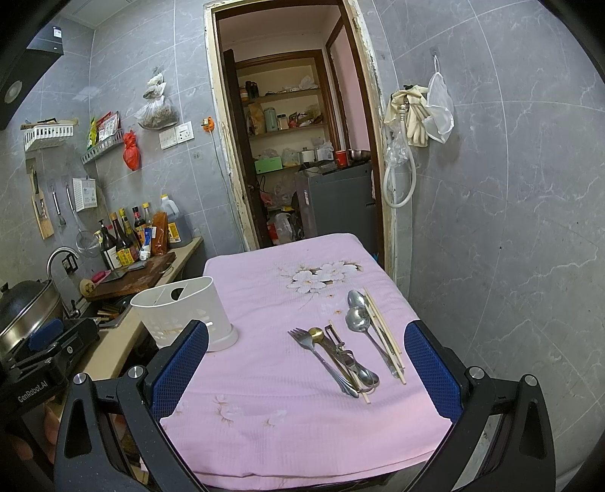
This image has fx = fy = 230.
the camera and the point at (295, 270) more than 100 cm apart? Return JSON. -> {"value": false}
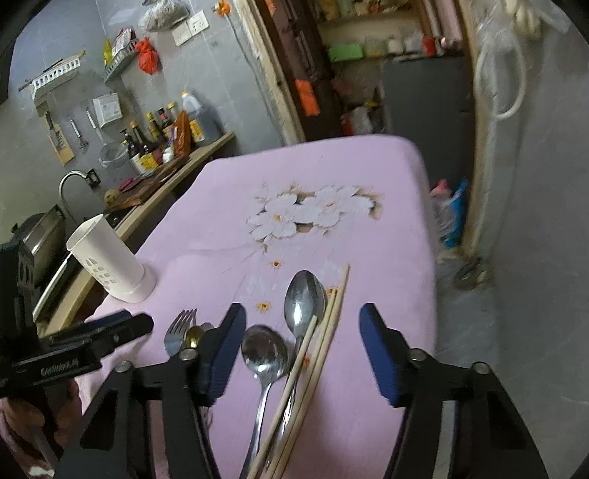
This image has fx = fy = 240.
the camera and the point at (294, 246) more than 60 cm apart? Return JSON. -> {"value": false}
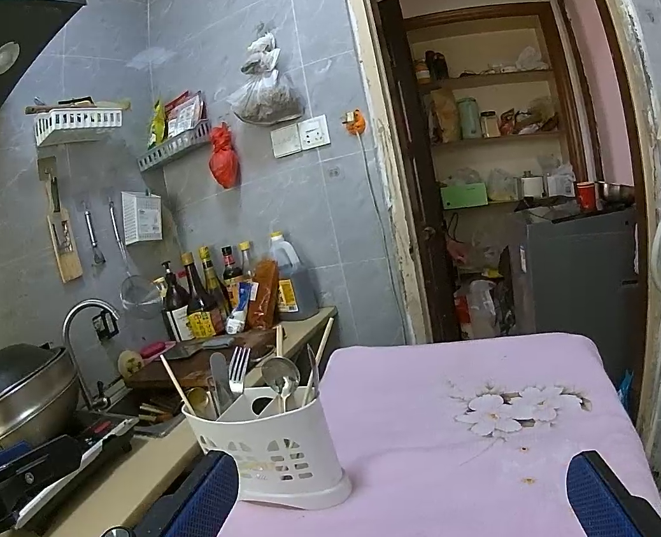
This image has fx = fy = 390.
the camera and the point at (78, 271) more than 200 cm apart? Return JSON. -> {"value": false}
